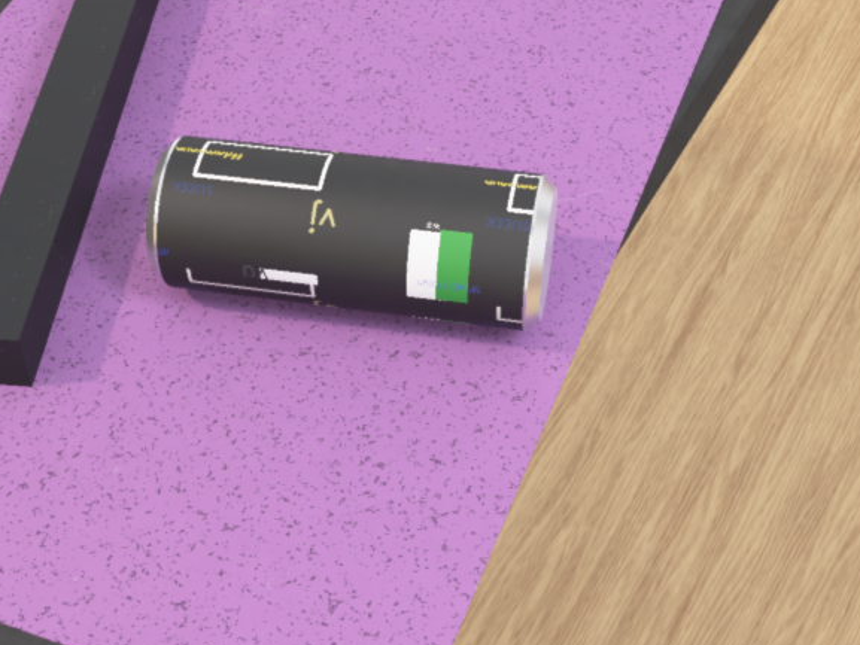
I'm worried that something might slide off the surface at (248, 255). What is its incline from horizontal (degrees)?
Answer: 71
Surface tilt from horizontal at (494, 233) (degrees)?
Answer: 34
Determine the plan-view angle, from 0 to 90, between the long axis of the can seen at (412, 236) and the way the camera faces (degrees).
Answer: 79
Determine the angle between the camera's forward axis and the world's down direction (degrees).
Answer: 42
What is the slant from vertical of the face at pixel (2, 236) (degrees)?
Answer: 90
